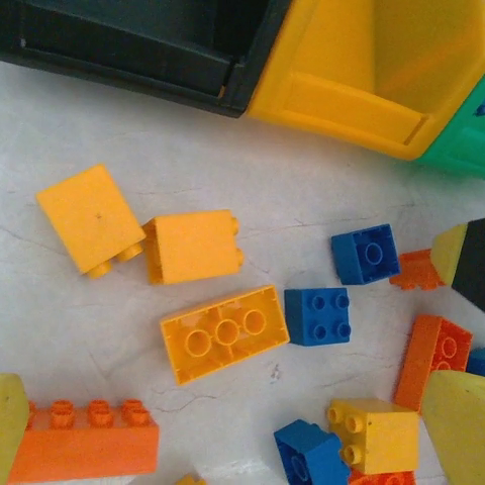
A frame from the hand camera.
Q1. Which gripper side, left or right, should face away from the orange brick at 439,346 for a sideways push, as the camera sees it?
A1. left

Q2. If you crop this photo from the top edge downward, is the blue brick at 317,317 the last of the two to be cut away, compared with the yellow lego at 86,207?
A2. yes

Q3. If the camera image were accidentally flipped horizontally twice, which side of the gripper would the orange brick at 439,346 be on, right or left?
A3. right

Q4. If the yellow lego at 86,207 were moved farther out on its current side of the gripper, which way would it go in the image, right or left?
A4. left

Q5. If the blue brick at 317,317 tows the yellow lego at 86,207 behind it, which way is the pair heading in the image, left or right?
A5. right

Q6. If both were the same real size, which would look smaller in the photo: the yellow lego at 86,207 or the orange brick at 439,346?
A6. the orange brick

